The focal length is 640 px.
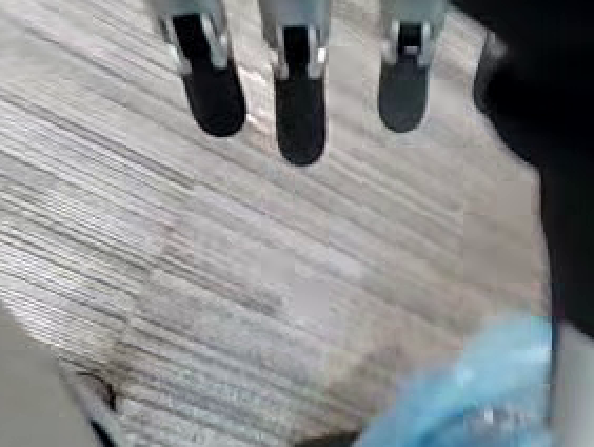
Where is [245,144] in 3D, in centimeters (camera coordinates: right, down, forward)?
(-5.1, -8.1, 67.4)

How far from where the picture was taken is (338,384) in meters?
0.63

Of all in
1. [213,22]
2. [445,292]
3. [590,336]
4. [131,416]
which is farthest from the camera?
[445,292]

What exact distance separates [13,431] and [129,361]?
48.1 cm

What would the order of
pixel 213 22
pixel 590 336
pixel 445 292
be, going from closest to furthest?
pixel 590 336
pixel 213 22
pixel 445 292

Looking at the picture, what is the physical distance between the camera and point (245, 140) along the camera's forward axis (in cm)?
67.4

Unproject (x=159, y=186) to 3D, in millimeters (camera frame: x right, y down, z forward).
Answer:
(-131, -35, 632)

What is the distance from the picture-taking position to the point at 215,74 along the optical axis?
0.16 m

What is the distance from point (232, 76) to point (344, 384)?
519 millimetres

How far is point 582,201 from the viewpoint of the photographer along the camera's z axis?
5.6 centimetres

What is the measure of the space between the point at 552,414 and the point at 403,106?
0.11 metres

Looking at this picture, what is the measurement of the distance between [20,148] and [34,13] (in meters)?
0.14

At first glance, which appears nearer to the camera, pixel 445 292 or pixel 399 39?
pixel 399 39

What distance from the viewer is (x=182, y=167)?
0.64m

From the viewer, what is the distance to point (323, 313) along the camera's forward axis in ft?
2.13

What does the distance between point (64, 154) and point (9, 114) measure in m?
0.06

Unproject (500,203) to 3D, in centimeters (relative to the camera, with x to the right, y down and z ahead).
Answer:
(24.7, -2.5, 76.0)

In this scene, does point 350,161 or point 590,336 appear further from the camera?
point 350,161

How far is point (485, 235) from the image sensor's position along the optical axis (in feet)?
2.43

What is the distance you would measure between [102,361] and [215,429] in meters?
0.12

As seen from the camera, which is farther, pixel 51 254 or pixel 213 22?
pixel 51 254

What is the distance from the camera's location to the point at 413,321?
0.68 metres

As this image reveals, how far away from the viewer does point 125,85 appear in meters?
0.65
